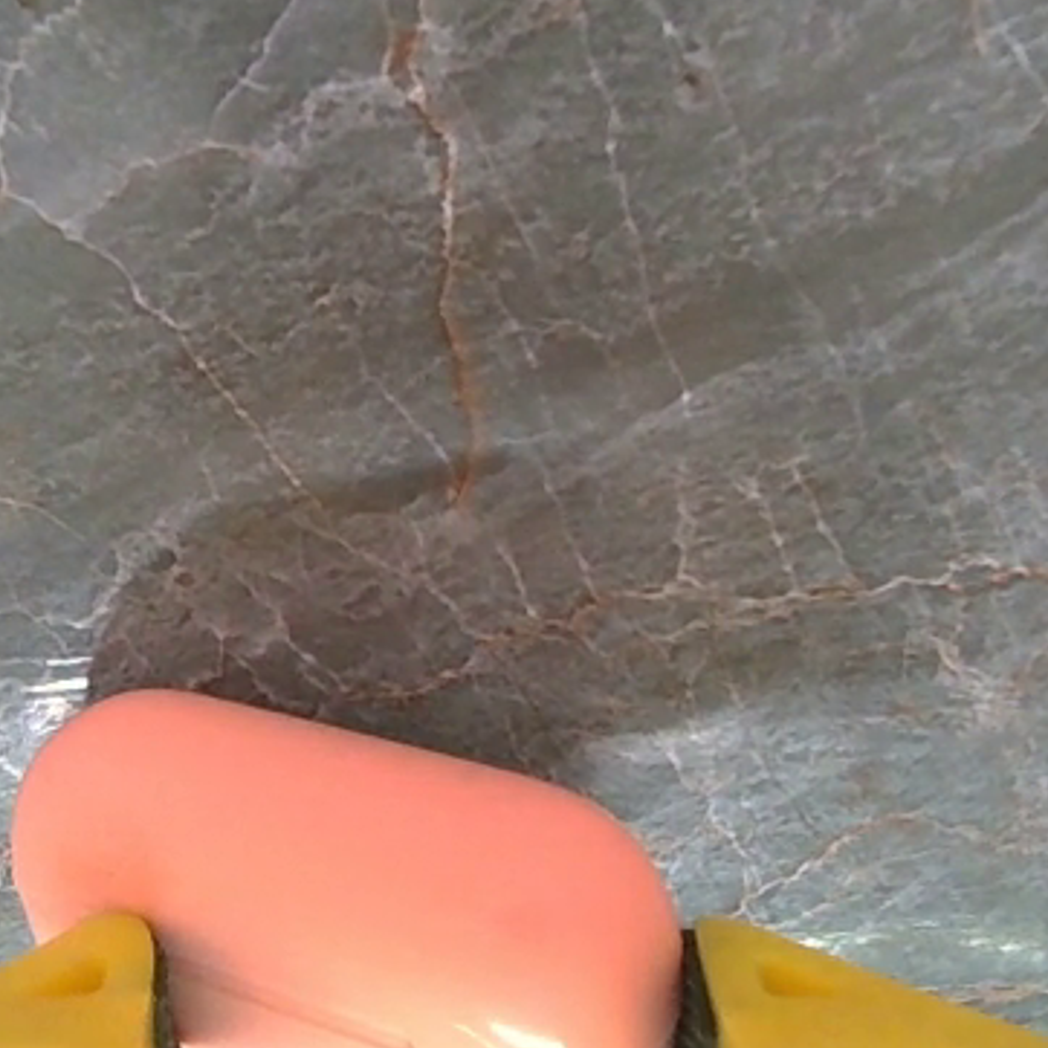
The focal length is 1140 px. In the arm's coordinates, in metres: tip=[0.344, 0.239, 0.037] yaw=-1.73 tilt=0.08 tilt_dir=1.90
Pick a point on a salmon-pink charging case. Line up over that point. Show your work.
Salmon-pink charging case: at (424, 945)
Where the gripper would land: (444, 977)
Gap right in the image ≈ -0.001 m
Gap up in the image ≈ 0.013 m
Image right, in the arm's axes = (cos(yaw), sin(yaw)) = (cos(-1.73), sin(-1.73)) = (-0.159, -0.987)
Image up, in the arm's axes = (-sin(yaw), cos(yaw)) = (0.987, -0.159)
Move = gap right × image right + gap up × image up = -0.001 × (-0.159, -0.987) + 0.013 × (0.987, -0.159) = (0.013, -0.001) m
Goal = tip + move = (0.344, 0.239) + (0.013, -0.001) = (0.357, 0.238) m
Length of the move = √(0.013² + (-0.001)²) = 0.013 m
Lined up before the move (within 0.02 m)? 0.013 < 0.02, so yes
